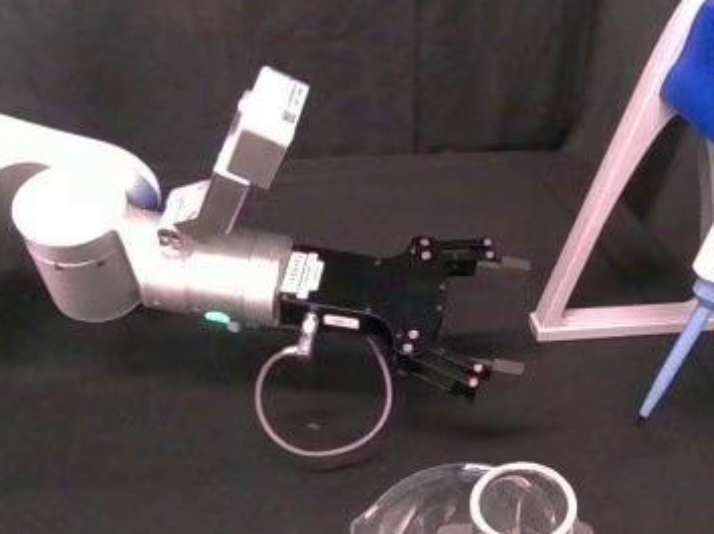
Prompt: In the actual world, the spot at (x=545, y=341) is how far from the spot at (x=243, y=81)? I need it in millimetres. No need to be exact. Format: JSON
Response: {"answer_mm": 433}

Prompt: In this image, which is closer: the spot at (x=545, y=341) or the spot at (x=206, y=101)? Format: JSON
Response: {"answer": "spot at (x=545, y=341)"}

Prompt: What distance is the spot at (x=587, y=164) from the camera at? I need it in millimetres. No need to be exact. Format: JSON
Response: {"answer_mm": 895}

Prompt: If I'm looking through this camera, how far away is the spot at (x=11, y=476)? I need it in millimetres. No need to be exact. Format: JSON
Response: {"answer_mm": 508}

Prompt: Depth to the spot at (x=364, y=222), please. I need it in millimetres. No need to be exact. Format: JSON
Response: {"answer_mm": 776}

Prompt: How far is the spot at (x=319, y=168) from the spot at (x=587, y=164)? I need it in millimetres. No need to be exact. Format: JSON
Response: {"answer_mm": 305}

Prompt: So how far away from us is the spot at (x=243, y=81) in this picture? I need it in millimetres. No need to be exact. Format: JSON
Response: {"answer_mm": 854}

